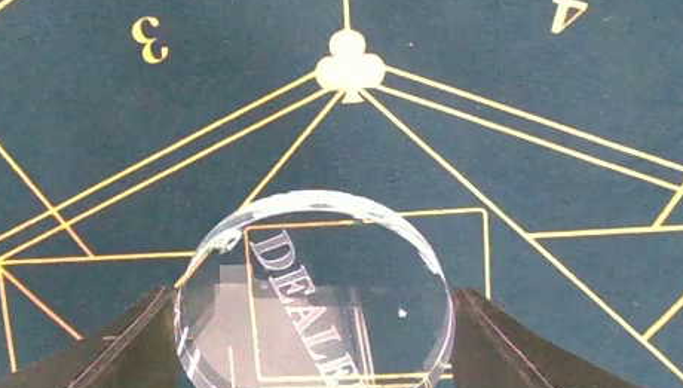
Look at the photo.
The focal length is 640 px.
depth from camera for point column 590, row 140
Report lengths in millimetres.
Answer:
226 mm.
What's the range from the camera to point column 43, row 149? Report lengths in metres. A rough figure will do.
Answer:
0.24 m.
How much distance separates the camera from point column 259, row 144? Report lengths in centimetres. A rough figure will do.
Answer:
24 cm.
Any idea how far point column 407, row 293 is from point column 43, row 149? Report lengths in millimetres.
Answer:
165 mm.
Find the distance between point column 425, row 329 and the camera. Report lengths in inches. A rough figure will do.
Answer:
6 in.
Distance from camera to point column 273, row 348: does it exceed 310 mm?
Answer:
No.
